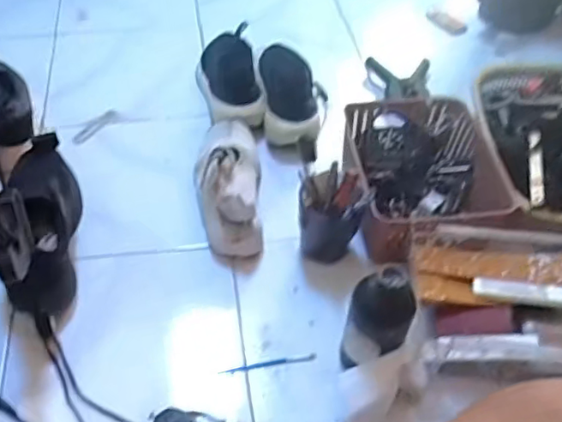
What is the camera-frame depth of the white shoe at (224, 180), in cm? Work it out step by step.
Opposite edges: (225, 120), (230, 257)
True size parallel to the image plane ≈ 20.5 cm
Size in pixels = √((230 - 225)² + (257 - 120)²) = 137 px
Focal length ≈ 580 px
Distance from the camera = focal length · true size / size in pixels = 580 · 20.5 / 137 = 86.8 cm
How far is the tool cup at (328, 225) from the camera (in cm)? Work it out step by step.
Opposite edges: (328, 170), (328, 263)
True size parallel to the image plane ≈ 12.4 cm
Size in pixels = 263 - 170 = 93 px
Distance from the camera = focal length · true size / size in pixels = 580 · 12.4 / 93 = 77.3 cm
